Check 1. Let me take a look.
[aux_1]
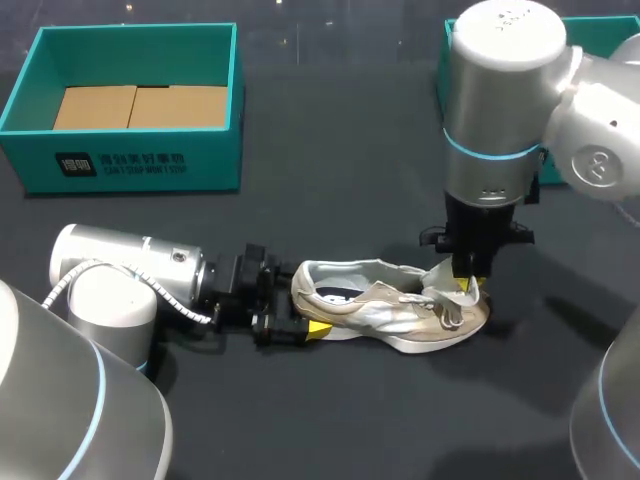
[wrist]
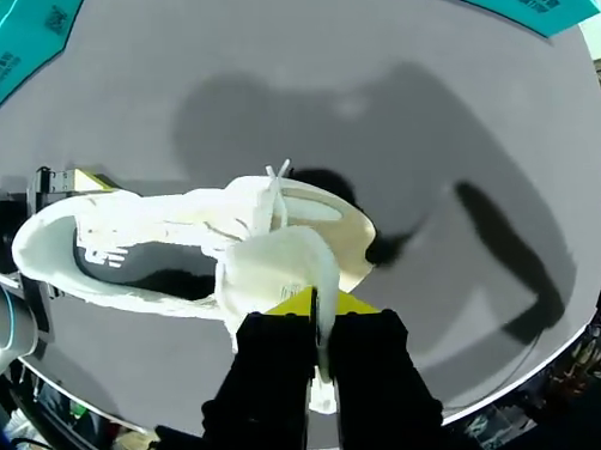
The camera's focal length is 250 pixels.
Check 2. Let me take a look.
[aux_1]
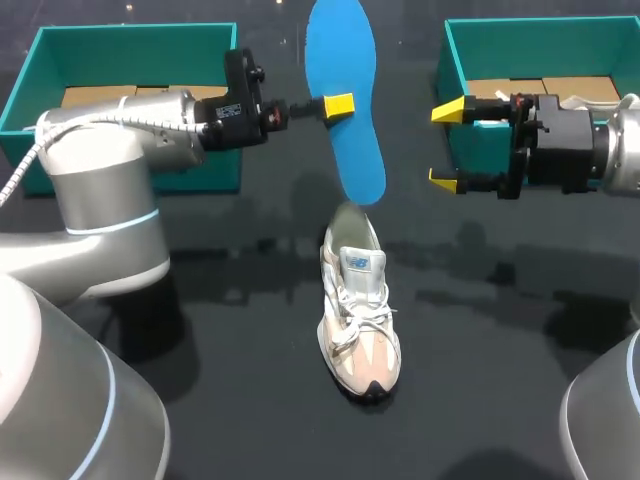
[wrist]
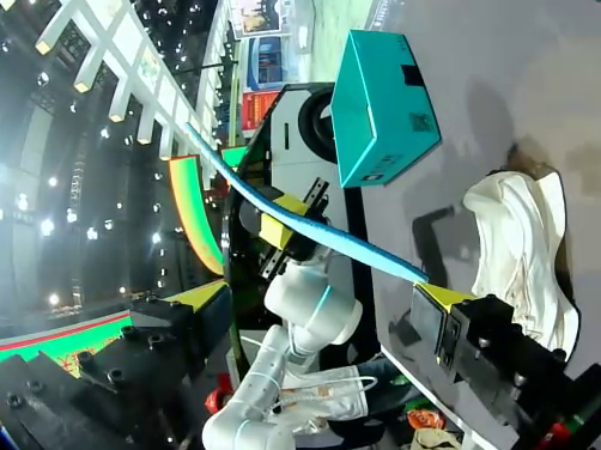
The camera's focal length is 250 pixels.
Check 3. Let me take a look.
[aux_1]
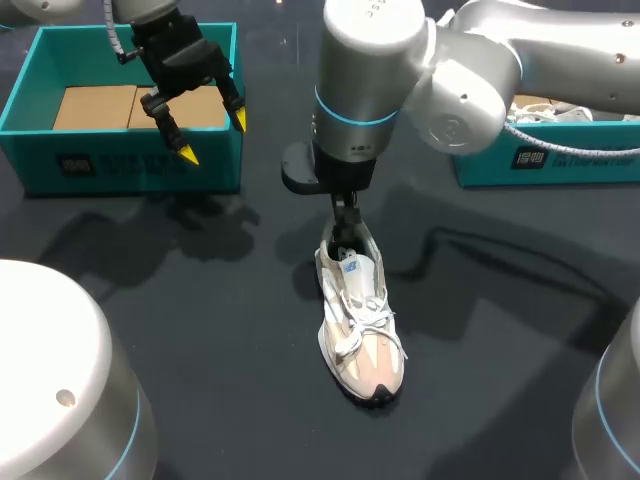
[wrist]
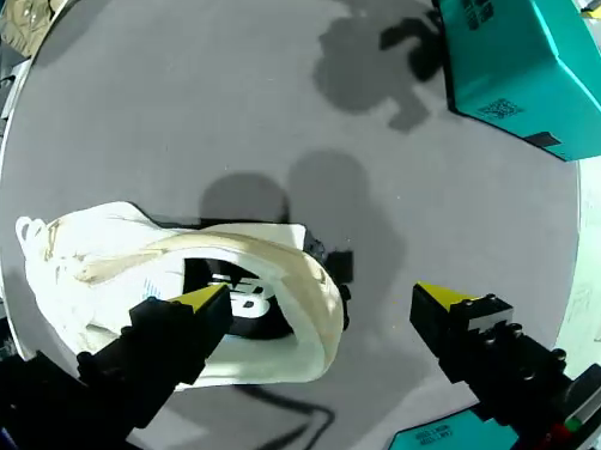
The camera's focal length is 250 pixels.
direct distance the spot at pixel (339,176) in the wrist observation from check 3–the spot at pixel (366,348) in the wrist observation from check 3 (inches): 6.4
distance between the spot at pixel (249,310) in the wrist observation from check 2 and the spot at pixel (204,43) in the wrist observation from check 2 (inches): 317.8
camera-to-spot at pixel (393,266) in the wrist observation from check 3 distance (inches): 8.4
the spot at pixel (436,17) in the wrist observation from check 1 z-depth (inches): 7.0
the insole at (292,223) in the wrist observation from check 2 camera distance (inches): 7.6
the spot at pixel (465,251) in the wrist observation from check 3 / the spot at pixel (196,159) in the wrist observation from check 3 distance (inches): 10.6
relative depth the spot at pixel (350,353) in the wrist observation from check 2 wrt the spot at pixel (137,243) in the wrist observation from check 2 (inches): -126.4
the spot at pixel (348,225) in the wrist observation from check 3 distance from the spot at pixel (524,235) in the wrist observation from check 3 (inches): 9.7
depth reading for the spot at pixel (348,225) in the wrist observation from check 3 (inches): 8.2
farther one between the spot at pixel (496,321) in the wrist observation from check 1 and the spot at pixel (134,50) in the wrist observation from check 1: spot at pixel (496,321) in the wrist observation from check 1
